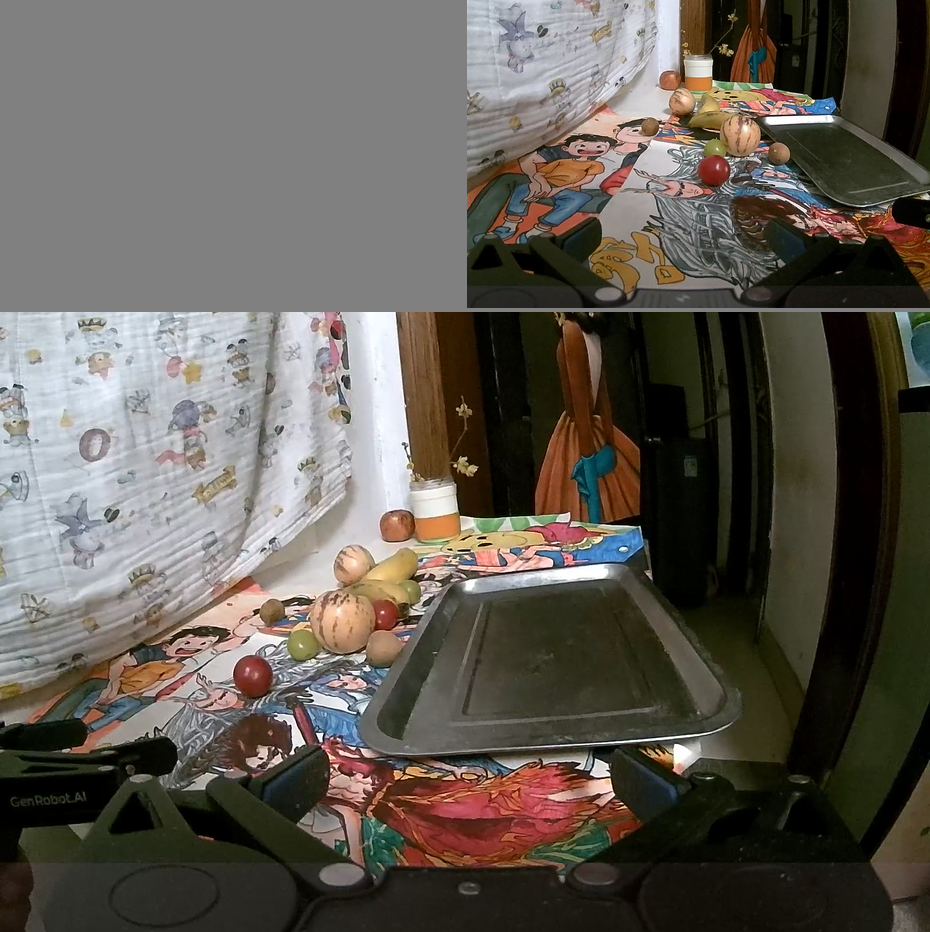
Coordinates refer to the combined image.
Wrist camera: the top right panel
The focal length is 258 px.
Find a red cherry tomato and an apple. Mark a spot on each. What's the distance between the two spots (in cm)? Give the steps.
Red cherry tomato: at (713, 170), depth ≈ 24.8 cm
Apple: at (670, 79), depth ≈ 73.5 cm
Difference across the image ≈ 25.0 cm
Depth difference = 73.5 - 24.8 = 48.7 cm
Total distance = √(difference across the image² + depth difference²) = √(25.0² + 48.7²) = 54.7 cm
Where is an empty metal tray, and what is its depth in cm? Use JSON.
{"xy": [855, 167], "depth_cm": 29.7}
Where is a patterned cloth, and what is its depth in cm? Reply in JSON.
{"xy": [518, 21], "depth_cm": 20.2}
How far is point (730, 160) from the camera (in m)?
0.321
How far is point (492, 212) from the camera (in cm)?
18.5
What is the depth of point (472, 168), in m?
0.188
